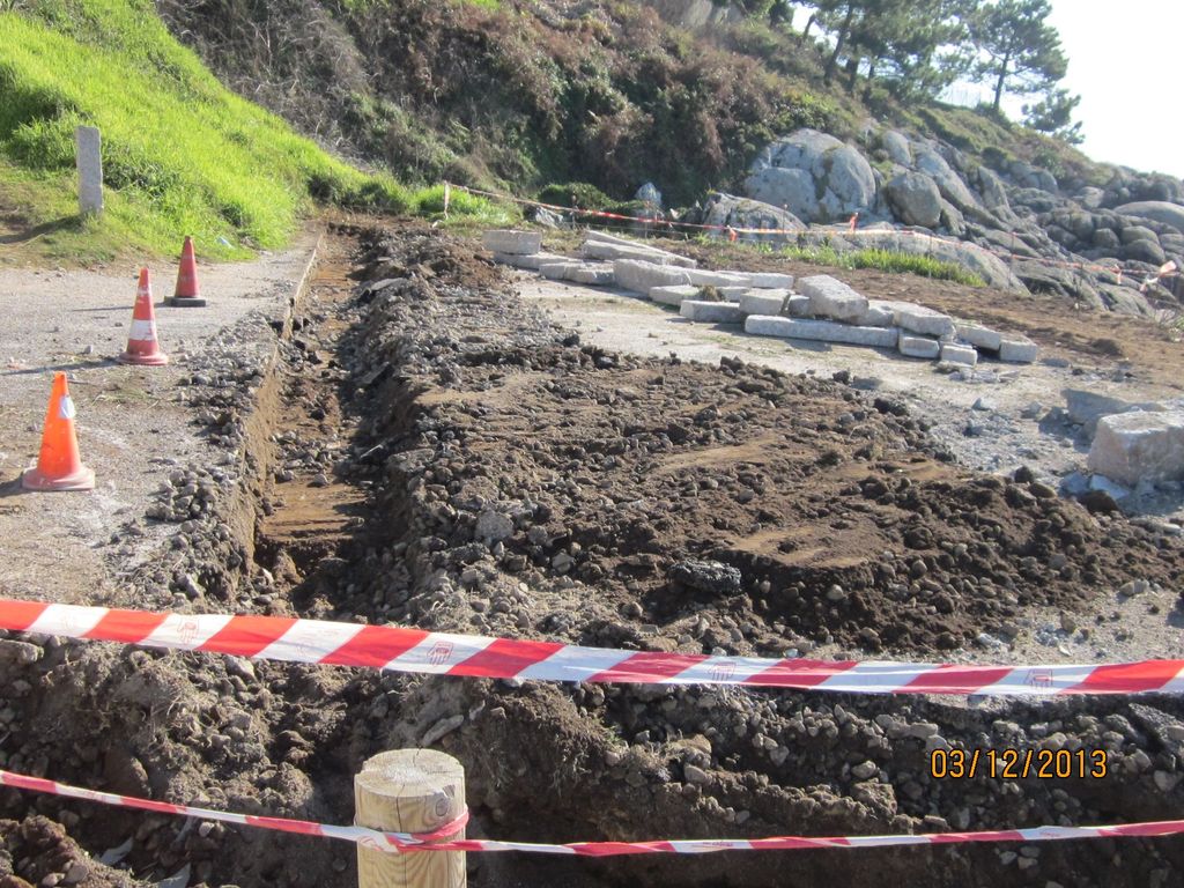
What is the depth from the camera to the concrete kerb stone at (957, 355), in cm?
1109.4
